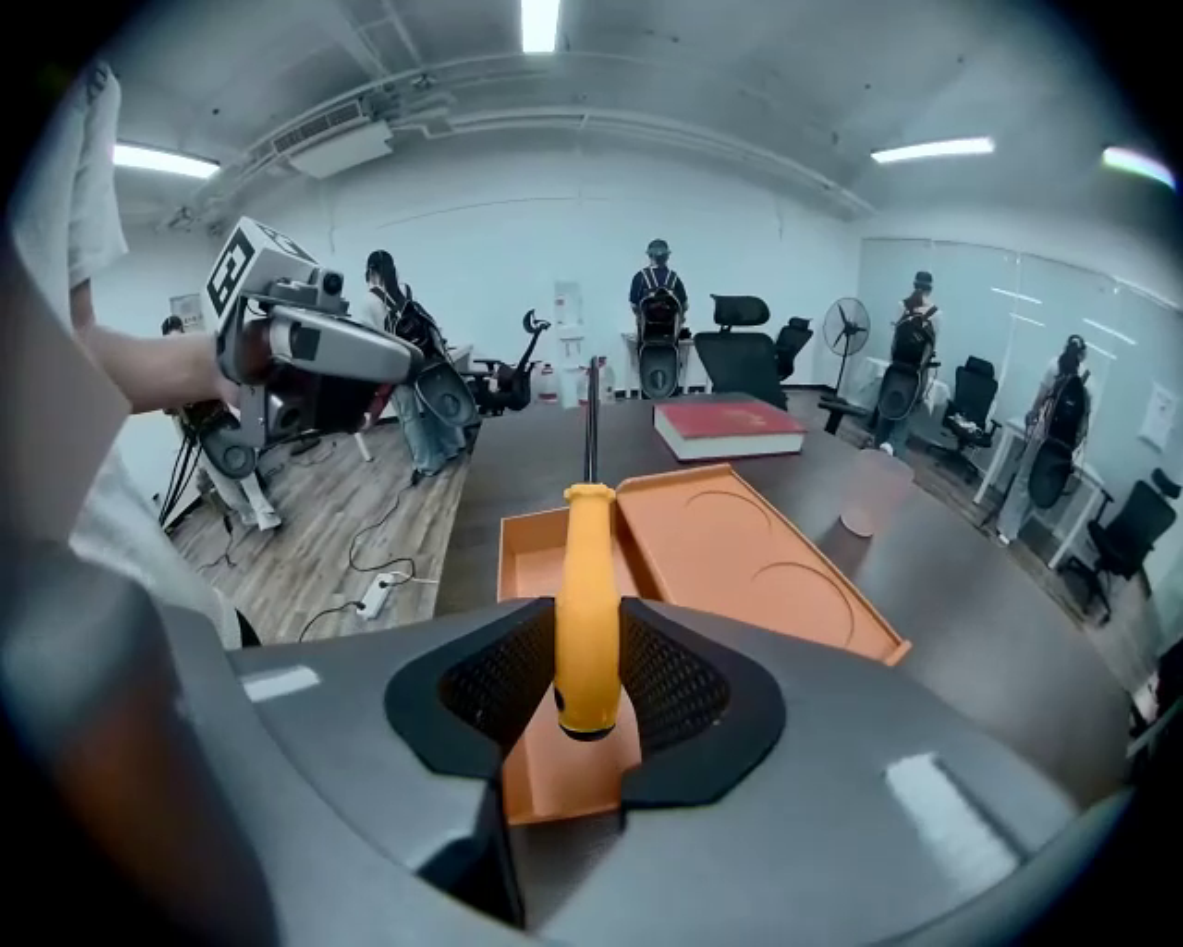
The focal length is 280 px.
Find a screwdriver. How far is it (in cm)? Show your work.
Location: (585, 592)
Endpoints: (562, 570), (614, 570)
Apparent size = 614 - 562 = 52 px
Physical size ≈ 2.1 cm
Distance from the camera = focal length * physical size / apparent size = 280 * 2.1 / 52 = 11.3 cm
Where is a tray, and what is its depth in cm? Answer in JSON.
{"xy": [548, 555], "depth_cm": 28.9}
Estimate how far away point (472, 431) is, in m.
2.424
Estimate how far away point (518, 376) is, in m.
2.096
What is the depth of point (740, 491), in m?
0.273
